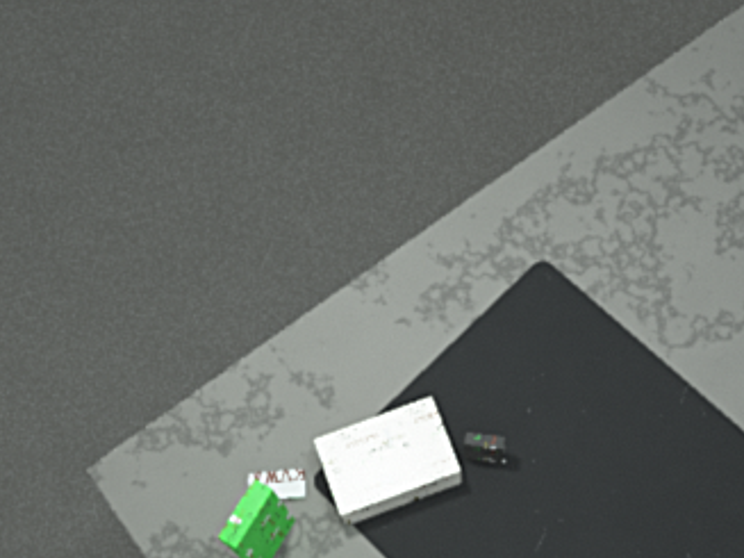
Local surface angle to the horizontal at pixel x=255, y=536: 89 deg
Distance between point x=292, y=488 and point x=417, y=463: 0.131 m
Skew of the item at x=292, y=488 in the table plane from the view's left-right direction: 4 deg
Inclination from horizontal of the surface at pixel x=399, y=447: 0 deg
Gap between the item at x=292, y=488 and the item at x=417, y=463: 0.020 m
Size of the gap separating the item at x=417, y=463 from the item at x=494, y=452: 0.012 m
